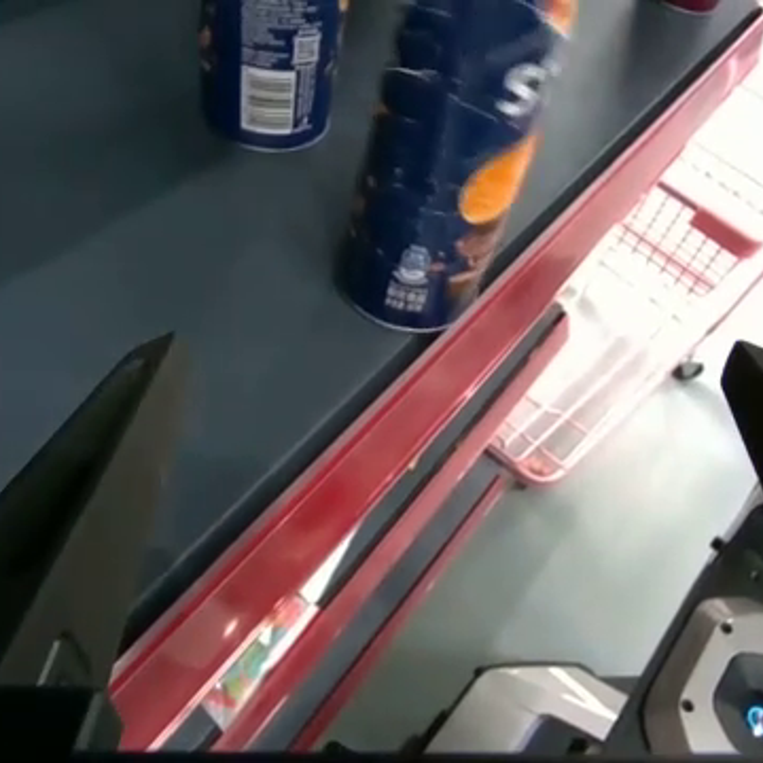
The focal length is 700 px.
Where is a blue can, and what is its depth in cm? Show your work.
Position in the image: (265, 39)
Edges: (202, 75), (333, 75)
Size in pixels = 333 - 202 = 131 px
Actual size ≈ 6.3 cm
Depth = focal length × actual size / size in pixels = 700 × 6.3 / 131 = 33.7 cm
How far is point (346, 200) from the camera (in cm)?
34.0
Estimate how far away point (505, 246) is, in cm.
33.7
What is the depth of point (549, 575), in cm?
132.8
